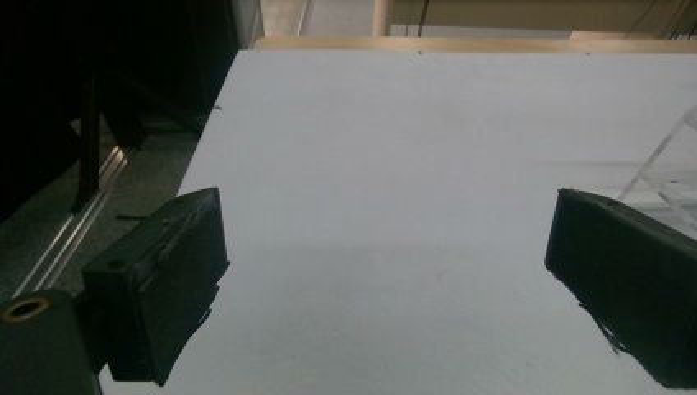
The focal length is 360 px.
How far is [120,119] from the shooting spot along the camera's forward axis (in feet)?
3.99

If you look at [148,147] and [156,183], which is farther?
[148,147]

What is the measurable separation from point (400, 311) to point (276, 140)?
161 mm

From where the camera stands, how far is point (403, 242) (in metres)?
0.20

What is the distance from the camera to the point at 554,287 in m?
0.19

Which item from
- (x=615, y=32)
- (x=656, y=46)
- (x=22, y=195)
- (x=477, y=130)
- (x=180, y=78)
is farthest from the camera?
(x=615, y=32)

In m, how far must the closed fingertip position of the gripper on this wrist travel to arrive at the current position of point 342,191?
0.12

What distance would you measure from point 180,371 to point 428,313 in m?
0.11

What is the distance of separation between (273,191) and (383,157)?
3.32 inches

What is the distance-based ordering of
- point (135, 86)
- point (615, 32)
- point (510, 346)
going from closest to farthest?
1. point (510, 346)
2. point (135, 86)
3. point (615, 32)

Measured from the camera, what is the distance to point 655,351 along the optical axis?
0.07 metres

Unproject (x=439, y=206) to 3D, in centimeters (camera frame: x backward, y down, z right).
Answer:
(-22.6, 0.6, 5.8)

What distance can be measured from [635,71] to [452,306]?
0.39 meters

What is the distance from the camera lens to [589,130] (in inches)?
11.72

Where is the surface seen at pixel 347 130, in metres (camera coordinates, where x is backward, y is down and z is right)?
(-0.285, -0.053, -0.001)

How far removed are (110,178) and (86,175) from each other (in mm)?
98

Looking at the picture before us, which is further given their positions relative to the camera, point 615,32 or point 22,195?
point 615,32

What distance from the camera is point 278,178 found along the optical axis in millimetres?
241

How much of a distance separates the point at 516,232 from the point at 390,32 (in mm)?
1524

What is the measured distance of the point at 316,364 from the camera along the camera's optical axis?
154 mm

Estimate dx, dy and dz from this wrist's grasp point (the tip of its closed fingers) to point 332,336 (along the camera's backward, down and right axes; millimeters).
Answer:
(-51, 61, -17)

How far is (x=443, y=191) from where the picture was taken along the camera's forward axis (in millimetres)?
237

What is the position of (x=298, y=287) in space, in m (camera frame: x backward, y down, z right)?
(-0.181, 0.045, -0.025)

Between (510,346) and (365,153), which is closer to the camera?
(510,346)

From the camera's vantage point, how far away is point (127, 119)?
1234 mm

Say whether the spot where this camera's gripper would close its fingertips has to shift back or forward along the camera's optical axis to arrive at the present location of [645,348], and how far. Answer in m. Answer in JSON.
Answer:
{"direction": "back", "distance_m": 0.038}

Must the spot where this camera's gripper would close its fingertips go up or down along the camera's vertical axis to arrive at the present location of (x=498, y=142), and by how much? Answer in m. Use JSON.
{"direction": "up", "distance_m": 0.046}
